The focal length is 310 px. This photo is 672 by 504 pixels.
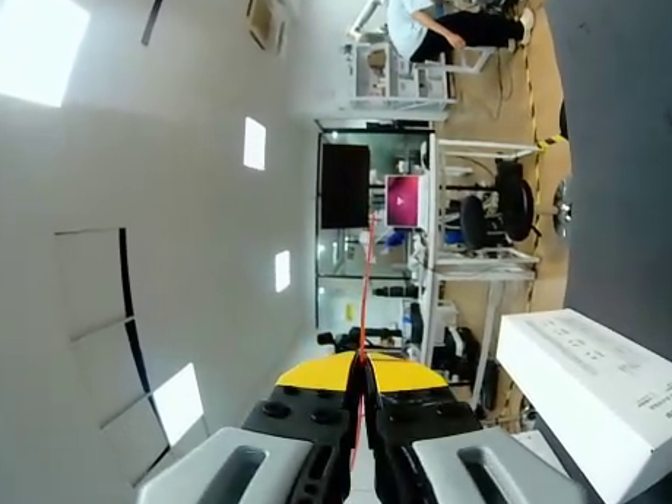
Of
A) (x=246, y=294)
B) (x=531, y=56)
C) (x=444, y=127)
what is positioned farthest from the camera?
(x=444, y=127)

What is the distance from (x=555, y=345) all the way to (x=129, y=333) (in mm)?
2248

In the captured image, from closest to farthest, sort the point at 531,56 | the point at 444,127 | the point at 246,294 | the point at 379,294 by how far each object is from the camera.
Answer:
the point at 531,56 < the point at 246,294 < the point at 444,127 < the point at 379,294

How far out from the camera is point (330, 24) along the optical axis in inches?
157.62

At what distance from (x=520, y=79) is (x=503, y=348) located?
2.24 meters

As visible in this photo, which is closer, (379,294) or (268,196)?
(268,196)

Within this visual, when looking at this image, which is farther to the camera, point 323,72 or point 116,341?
point 323,72

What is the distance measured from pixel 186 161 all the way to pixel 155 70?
0.82 metres

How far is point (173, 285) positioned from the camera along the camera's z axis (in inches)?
88.47

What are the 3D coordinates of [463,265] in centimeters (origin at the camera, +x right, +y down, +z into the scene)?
(83.6, 9.8, 190.8)

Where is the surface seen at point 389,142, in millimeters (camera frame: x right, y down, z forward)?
(1021, -2120, 5652)

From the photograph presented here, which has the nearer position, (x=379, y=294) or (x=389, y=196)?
(x=389, y=196)

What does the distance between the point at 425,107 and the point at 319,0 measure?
105.19 inches

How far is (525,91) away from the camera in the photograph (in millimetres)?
1670

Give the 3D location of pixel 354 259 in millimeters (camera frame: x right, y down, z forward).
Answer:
(351, 142, 5966)

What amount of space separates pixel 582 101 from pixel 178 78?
2600 mm

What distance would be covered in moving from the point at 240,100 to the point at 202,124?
2.711ft

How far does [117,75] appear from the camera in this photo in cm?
132.3

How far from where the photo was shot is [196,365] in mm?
2544

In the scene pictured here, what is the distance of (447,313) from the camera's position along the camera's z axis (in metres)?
3.80

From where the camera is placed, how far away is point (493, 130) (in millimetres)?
2404

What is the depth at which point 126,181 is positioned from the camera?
1641 millimetres

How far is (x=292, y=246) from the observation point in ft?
17.29
